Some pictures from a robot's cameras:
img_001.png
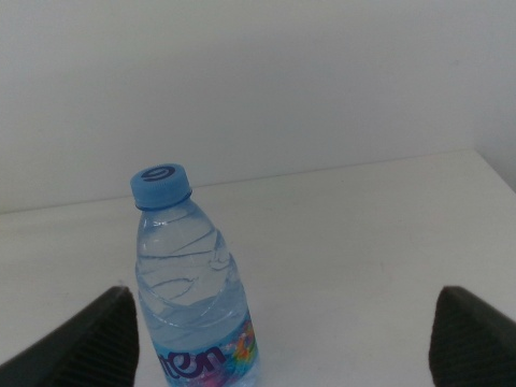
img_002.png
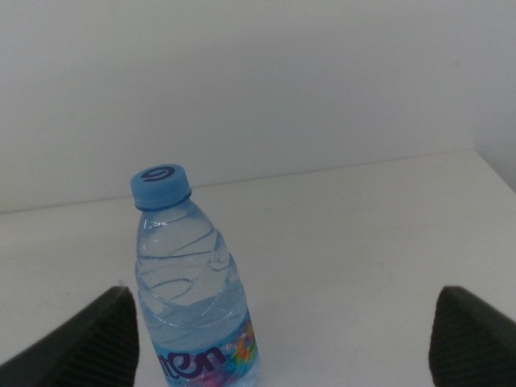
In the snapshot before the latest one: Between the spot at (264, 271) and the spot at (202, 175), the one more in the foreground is the spot at (264, 271).
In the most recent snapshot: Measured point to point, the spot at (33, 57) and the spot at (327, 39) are 36.6 cm apart.
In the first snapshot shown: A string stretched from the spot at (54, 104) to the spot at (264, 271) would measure 37.7 cm.
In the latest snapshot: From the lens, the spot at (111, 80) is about 62.3 cm away.
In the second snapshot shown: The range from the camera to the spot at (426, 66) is 60.0 cm.
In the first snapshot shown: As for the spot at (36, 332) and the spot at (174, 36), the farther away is the spot at (174, 36).
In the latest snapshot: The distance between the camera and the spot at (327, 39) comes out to 58.9 cm.
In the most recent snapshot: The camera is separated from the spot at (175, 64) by 61.0 cm.
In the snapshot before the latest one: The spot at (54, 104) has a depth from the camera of 64.0 cm.
